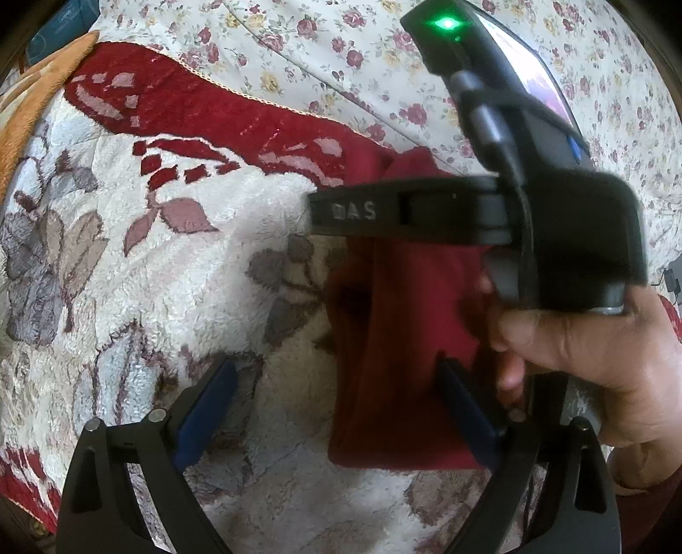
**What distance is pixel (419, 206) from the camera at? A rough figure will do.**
Roughly 72mm.

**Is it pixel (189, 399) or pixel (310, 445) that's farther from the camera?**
Pixel (310, 445).

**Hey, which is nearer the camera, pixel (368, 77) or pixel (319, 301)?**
Pixel (319, 301).

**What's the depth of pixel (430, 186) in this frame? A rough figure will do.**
Roughly 68mm.

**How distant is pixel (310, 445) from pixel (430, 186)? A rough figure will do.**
Roughly 119mm.

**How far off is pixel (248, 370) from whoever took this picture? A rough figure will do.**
Roughly 115mm.

